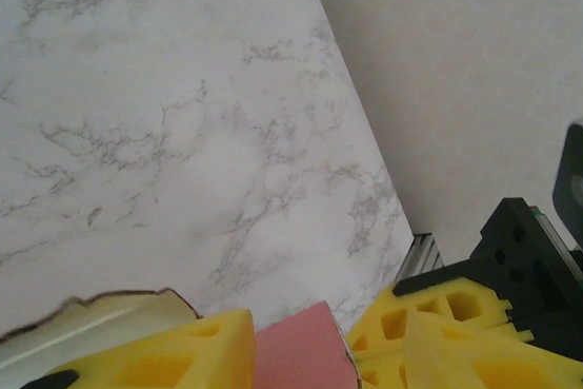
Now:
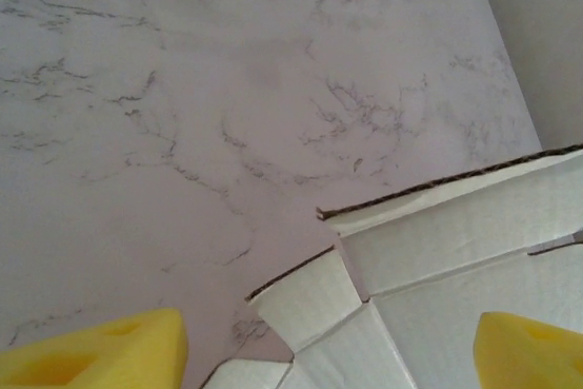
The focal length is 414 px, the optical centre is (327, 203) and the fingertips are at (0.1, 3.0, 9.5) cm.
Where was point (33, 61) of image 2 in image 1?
out of view
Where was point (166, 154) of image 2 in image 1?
out of view
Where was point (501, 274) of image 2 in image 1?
out of view
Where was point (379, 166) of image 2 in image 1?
[128, 207]
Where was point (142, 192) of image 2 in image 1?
out of view
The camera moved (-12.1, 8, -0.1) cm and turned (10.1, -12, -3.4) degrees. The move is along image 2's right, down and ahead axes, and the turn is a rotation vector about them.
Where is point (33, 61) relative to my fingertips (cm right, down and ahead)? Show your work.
Same point in image 1: out of view, so can't triangulate
Estimated depth ≈ 16.8 cm
Right of the camera ≈ -12.1 cm
Down from the camera ≈ -5.8 cm
From the fingertips = (right, down, depth) - fingertips = (-12.1, -5.8, 16.8) - (0.1, 3.0, 9.5) = (-12.2, -8.8, 7.3) cm
Would closing now pinch that exact spot? no
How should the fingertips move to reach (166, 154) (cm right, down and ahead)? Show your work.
Same point in image 1: out of view, so can't triangulate
Estimated depth ≈ 20.0 cm
Right of the camera = (x - centre x) × depth / focal length = (166 - 327) × 20.0 / 414 = -7.8 cm
Down from the camera = (y - centre y) × depth / focal length = (154 - 203) × 20.0 / 414 = -2.4 cm
From the fingertips = (right, down, depth) - fingertips = (-7.8, -2.4, 20.0) - (0.1, 3.0, 9.5) = (-7.9, -5.4, 10.5) cm
Would closing now pinch that exact spot? no
